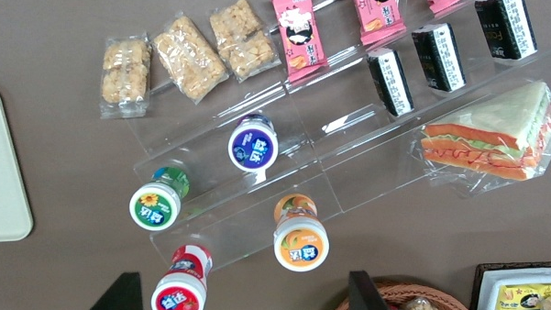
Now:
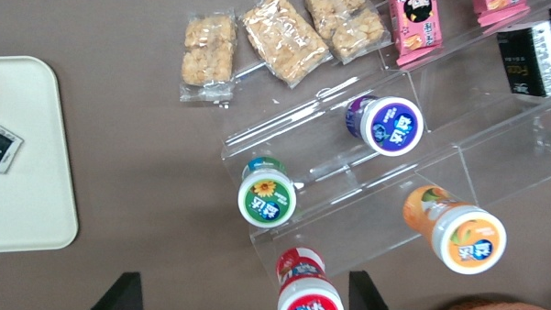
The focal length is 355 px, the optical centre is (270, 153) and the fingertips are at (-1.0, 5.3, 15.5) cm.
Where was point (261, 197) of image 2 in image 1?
[147, 206]
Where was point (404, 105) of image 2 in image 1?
[259, 131]
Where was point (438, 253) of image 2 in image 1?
[275, 255]
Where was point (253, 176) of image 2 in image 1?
[139, 190]
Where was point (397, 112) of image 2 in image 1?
[253, 136]
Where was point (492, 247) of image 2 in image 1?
[317, 250]
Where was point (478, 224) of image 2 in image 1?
[302, 233]
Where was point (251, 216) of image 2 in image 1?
[141, 222]
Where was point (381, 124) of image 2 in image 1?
[241, 146]
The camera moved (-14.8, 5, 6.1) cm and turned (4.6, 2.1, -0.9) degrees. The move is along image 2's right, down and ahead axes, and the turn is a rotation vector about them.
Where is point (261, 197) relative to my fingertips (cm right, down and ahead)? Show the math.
In image 1: (147, 206)
Lens distortion: small
Corrected for the turn = (147, 206) rotated by (-4.6, -2.1, 0.9) degrees = (129, 234)
Shift in x = 129 - 261 = -132 px
Pixels from centre = 129 - 270 = -141 px
Depth = (focal length * move right - pixels from centre * move ahead) / shift = (355 * (-14.8) - (-141) * 6.1) / (-132) = (-5254 - (-860.1)) / (-132) = -4393.9 / (-132) = 33.3 cm
Right of the camera = (x - centre x) * depth / focal length = (261 - 270) * 33.3 / 355 = -0.8 cm
Down from the camera = (y - centre y) * depth / focal length = (197 - 153) * 33.3 / 355 = 4.1 cm
From the fingertips = (right, down, depth) - fingertips = (-0.8, 4.1, 33.3) - (-1.0, 5.3, 15.5) = (0.2, -1.2, 17.8) cm
If I closed now, would that point be between the fingertips? no
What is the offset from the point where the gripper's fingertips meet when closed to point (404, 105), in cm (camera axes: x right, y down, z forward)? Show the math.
In image 1: (259, 131)
Lens distortion: small
Corrected for the turn = (259, 131) rotated by (-4.6, -2.1, 0.9) degrees = (246, 159)
Shift in x = 246 - 404 = -158 px
Pixels from centre = 246 - 270 = -24 px
Depth = (focal length * move right - pixels from centre * move ahead) / shift = (355 * (-14.8) - (-24) * 6.1) / (-158) = (-5254 - (-146.4)) / (-158) = -5107.6 / (-158) = 32.3 cm
Right of the camera = (x - centre x) * depth / focal length = (404 - 270) * 32.3 / 355 = 12.2 cm
Down from the camera = (y - centre y) * depth / focal length = (105 - 153) * 32.3 / 355 = -4.4 cm
From the fingertips = (right, down, depth) - fingertips = (12.2, -4.4, 32.3) - (-1.0, 5.3, 15.5) = (13.2, -9.7, 16.8) cm
If I closed now, would that point be between the fingertips? no
